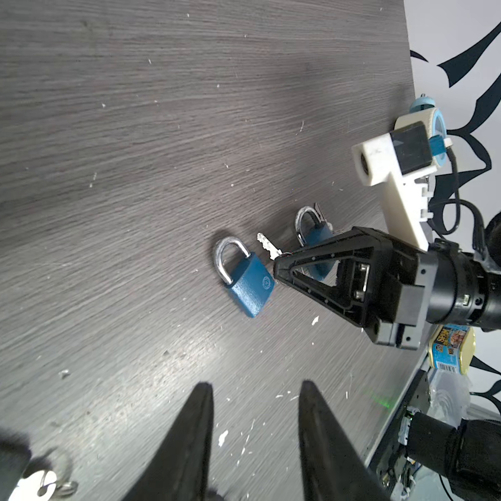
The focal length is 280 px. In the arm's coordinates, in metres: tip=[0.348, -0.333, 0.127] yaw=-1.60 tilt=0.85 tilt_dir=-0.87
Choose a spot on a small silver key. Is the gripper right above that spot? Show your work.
Small silver key: at (268, 247)
Spot straight below the gripper: (135, 333)
Error right in the image ≈ 0.113 m
Error up in the image ≈ 0.052 m
Image right, in the arm's axes = (cos(yaw), sin(yaw)) = (cos(-1.60), sin(-1.60)) = (-0.029, -1.000)
Image up, in the arm's axes = (-sin(yaw), cos(yaw)) = (1.000, -0.029)
Move = error right × image right + error up × image up = 0.113 × (-0.029, -1.000) + 0.052 × (1.000, -0.029) = (0.049, -0.115) m
Target = tip + move = (0.348, -0.333) + (0.049, -0.115) = (0.397, -0.448) m
Length of the move = √(0.049² + (-0.115)²) = 0.125 m
Lined up (within 0.02 m)? 0.125 ≥ 0.02, so no
